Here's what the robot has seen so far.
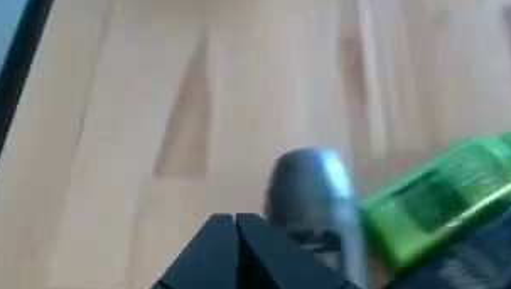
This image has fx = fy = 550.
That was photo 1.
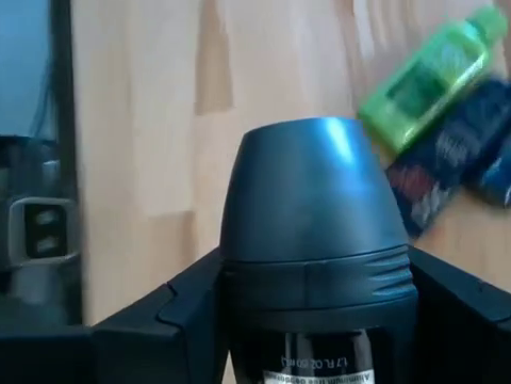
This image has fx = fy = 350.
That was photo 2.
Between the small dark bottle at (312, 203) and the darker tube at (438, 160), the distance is 15.0 cm.
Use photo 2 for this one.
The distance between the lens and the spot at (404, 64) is 19.8 cm.
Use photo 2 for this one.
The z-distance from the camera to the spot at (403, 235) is 8.0 cm.
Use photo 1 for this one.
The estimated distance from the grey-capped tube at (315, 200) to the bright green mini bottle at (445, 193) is 6.6 cm.
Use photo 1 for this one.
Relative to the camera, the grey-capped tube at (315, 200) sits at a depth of 25.7 cm.
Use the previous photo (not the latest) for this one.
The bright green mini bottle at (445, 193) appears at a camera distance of 27.6 cm.
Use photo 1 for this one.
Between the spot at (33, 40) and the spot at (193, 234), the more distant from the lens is the spot at (33, 40).
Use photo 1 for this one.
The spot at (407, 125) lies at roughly 32.5 cm from the camera.
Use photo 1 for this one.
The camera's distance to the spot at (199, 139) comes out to 32.6 cm.
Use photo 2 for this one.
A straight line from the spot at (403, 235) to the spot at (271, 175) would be 3.5 cm long.
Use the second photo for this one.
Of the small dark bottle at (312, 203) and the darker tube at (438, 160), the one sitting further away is the darker tube.
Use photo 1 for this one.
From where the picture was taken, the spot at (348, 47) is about 35.9 cm away.
